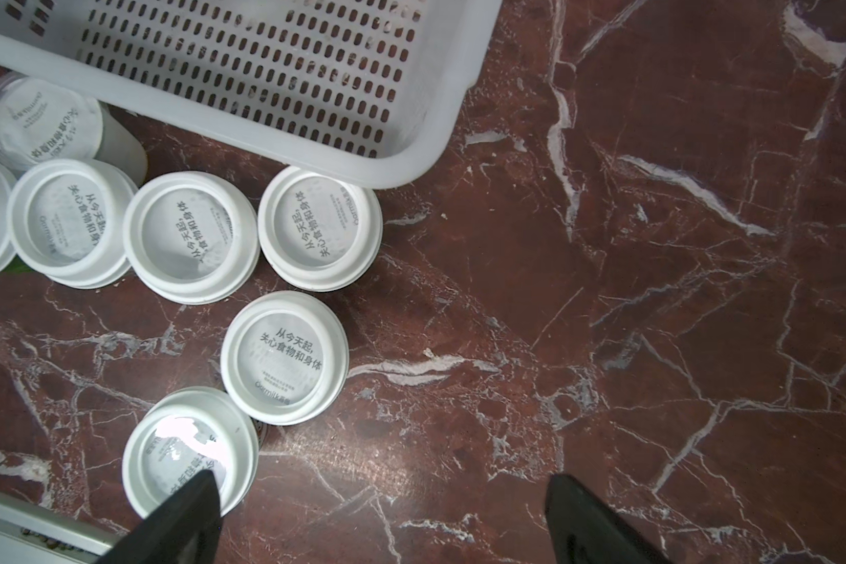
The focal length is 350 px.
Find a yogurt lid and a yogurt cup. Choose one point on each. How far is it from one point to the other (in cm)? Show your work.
Yogurt lid: at (285, 345), depth ≈ 20.1 cm
Yogurt cup: at (320, 217), depth ≈ 20.5 cm
Gap in the image plane ≈ 7.3 cm
Depth gap = 20.5 - 20.1 = 0.4 cm
Straight-line distance = √(gap in the image plane² + depth gap²) = √(7.3² + 0.4²) = 7.3 cm
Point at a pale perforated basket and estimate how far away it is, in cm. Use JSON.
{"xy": [330, 82], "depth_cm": 27.1}
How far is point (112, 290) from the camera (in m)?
0.273
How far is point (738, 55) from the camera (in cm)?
27.4
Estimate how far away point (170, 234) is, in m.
0.204
